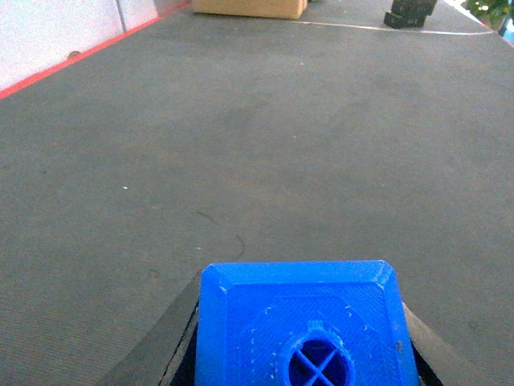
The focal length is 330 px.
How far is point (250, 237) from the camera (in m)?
0.396
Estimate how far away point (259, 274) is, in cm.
7.1
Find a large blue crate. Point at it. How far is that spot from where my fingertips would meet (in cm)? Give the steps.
Where the fingertips would meet: at (292, 275), depth ≈ 10.0 cm
Large blue crate: at (281, 323), depth ≈ 6.5 cm
Ahead = object depth − fingertip depth = 6.5 − 10.0 = -3.5 cm
Right of the fingertips ≈ -0.5 cm
Down from the fingertips ≈ 0.2 cm
Distance = √(ahead² + right² + down²) = √((-3.5)² + (-0.5)² + 0.2²) = 3.5 cm
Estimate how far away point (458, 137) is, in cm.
60.6
